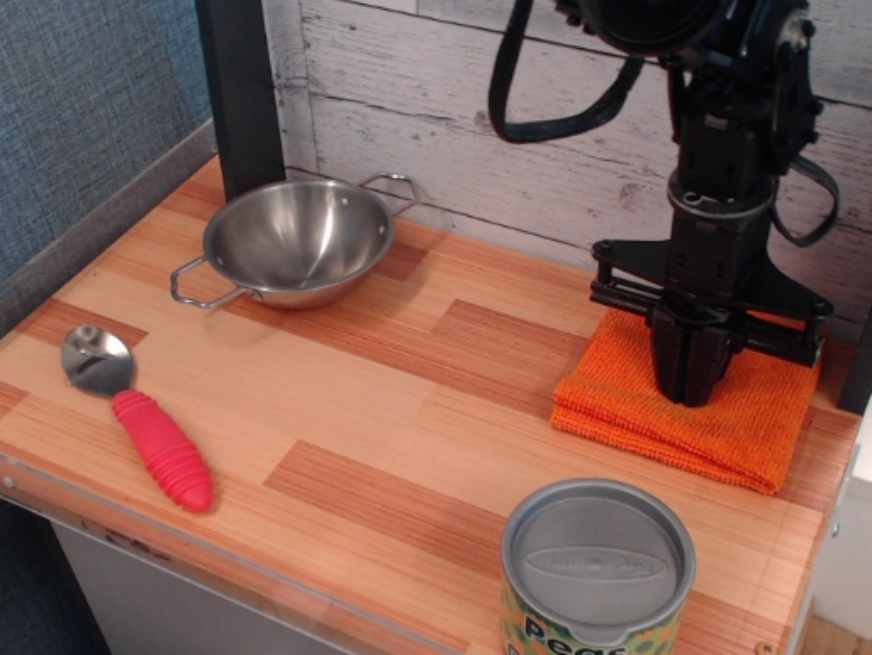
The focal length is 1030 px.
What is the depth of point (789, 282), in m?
0.43
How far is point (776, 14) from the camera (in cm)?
33.8
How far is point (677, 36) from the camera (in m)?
0.30
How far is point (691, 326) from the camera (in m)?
0.45
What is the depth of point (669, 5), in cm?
28.8
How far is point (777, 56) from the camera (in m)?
0.34
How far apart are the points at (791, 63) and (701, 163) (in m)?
0.05
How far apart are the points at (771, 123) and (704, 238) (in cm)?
5.9
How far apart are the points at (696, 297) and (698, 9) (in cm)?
15.9
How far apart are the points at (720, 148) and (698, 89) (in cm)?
3.2
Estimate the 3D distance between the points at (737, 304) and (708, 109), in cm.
8.4
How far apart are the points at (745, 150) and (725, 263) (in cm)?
5.3
